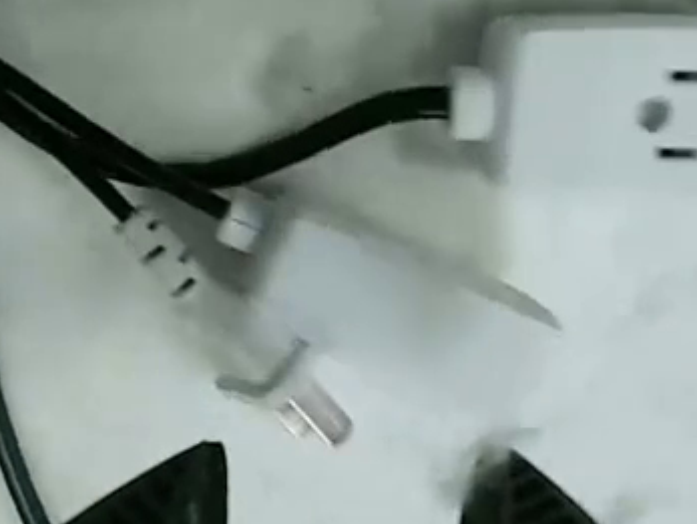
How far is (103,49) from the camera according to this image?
0.504 feet

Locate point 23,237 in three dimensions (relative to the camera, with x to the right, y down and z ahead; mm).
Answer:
(-57, -4, 158)

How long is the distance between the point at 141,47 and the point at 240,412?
70 millimetres

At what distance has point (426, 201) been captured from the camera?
6.74 inches

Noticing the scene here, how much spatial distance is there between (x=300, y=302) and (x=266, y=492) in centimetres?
4.9

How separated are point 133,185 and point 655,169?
0.089m

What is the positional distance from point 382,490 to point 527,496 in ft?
0.231

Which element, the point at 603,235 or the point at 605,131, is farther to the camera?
the point at 603,235

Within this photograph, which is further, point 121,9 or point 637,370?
point 637,370

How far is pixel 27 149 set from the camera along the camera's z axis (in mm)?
155

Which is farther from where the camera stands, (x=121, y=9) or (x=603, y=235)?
(x=603, y=235)

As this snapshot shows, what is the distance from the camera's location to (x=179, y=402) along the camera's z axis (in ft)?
0.560

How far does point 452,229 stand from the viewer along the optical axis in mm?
173

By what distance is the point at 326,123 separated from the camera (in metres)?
0.157

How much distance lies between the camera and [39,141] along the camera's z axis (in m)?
0.144

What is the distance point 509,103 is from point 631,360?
2.52 inches

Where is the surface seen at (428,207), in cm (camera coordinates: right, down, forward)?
(1.5, -1.0, 17.1)

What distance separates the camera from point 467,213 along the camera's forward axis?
0.173m

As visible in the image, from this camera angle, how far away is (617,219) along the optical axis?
17.9 cm

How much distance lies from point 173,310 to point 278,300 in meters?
0.025

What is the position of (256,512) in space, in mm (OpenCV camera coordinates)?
(-19, 51, 180)
